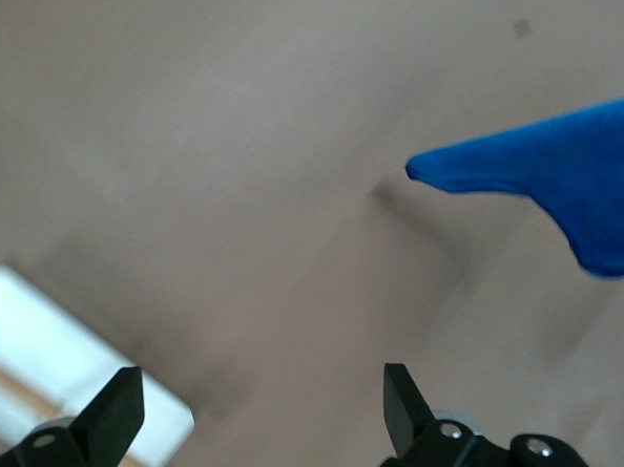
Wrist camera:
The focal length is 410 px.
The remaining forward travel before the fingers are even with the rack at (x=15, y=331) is 20.4 cm.
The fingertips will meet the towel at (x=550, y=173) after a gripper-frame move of 23.3 cm to the right, 8.5 cm up and 19.1 cm forward.
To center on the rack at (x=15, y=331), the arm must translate left.
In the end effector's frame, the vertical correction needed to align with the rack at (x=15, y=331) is 5.9 cm down.
